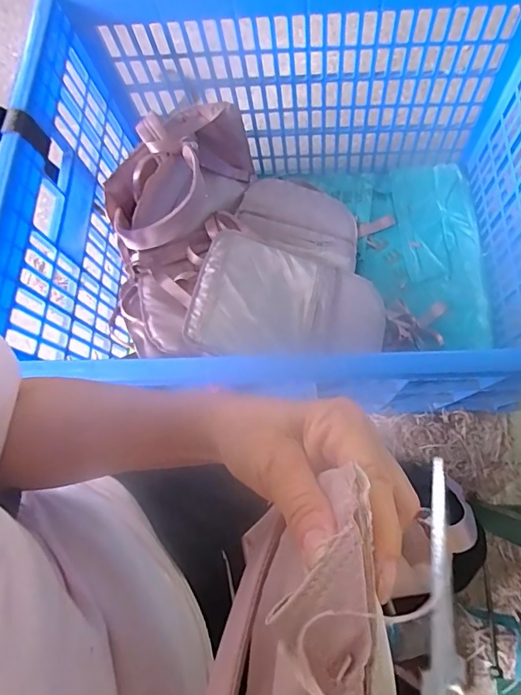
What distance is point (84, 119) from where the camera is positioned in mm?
799

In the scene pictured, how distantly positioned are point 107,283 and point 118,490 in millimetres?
556

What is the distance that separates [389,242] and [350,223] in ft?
0.336

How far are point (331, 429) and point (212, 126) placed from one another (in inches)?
34.94

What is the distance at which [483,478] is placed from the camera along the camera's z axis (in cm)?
89.6

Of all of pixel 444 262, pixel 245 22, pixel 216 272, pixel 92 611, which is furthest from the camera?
pixel 444 262

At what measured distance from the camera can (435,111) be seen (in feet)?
2.925

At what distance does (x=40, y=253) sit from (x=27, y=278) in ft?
0.152

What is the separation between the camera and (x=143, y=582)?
360 mm

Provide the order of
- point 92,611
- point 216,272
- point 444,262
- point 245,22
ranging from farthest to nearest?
point 444,262 > point 216,272 > point 245,22 > point 92,611

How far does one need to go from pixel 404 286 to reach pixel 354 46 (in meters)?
0.495

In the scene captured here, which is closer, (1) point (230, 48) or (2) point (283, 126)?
(1) point (230, 48)

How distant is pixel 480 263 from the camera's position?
0.991 meters

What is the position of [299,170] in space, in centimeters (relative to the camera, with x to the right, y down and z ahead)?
(10.3, -44.9, 109.3)

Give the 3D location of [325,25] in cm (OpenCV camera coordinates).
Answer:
(11.3, -55.4, 71.8)

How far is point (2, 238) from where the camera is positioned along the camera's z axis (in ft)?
1.939

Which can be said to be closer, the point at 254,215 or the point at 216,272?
the point at 216,272

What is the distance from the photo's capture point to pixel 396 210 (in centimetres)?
104.8

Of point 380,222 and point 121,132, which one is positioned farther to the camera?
point 380,222

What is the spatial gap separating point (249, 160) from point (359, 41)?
14.11 inches

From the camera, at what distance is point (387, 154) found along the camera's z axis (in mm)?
1043

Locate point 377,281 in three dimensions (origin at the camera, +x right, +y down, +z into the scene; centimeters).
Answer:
(26.7, -15.6, 100.2)

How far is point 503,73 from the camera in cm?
78.0
